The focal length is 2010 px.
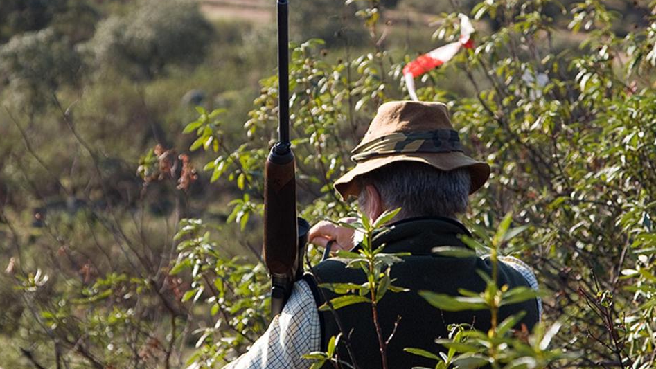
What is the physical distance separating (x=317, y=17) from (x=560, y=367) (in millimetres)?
43366

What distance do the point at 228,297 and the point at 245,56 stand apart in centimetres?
4811

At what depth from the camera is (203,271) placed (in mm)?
7385

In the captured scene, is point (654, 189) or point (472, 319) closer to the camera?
point (472, 319)

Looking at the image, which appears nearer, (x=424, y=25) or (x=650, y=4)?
(x=650, y=4)

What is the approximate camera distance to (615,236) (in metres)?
8.36

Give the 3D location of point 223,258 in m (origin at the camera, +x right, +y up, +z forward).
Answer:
(-0.39, -0.28, 7.49)

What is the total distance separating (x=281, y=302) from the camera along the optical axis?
175 inches

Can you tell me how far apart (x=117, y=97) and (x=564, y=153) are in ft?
119

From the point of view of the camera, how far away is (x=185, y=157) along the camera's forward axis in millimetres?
8585

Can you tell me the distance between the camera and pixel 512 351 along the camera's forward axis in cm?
249

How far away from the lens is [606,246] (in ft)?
27.9

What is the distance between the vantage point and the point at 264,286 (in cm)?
762

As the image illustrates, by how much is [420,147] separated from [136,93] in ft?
131

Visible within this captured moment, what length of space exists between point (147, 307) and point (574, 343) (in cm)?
503

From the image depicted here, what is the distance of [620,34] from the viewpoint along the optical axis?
36.8 m

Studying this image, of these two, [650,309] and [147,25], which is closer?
[650,309]

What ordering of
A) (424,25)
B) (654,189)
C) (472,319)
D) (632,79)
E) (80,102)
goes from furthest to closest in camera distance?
(424,25)
(80,102)
(632,79)
(654,189)
(472,319)

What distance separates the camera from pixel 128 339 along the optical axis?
9926mm

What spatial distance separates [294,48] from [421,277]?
361cm

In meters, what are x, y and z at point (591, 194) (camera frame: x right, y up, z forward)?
(1.13, -0.04, 8.58)

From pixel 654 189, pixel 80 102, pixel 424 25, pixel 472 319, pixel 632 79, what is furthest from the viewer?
pixel 424 25

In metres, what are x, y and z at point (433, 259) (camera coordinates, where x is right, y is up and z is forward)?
(0.23, -0.17, 4.47)
